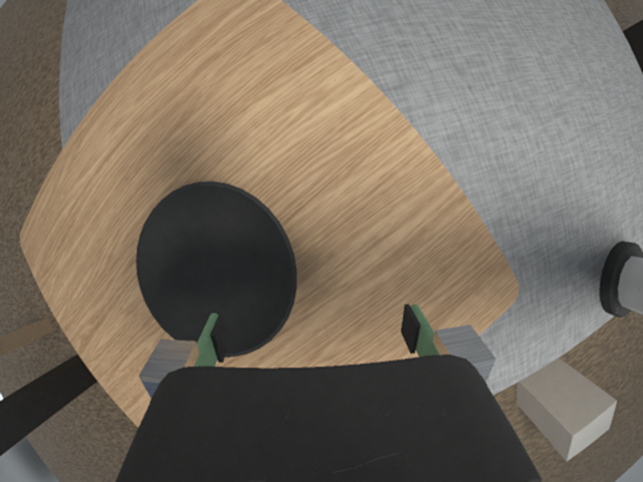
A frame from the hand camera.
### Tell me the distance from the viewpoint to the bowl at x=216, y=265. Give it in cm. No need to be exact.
23 cm

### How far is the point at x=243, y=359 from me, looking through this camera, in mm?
237 mm

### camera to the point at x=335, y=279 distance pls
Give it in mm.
226 mm

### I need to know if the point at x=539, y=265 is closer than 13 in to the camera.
Yes

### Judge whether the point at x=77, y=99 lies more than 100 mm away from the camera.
Yes

